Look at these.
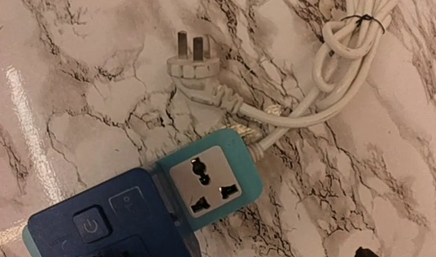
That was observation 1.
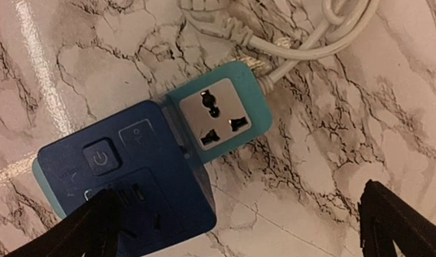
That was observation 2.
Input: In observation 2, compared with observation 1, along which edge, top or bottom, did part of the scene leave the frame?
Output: top
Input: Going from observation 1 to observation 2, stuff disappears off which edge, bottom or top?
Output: top
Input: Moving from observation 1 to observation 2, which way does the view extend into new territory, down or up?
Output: down
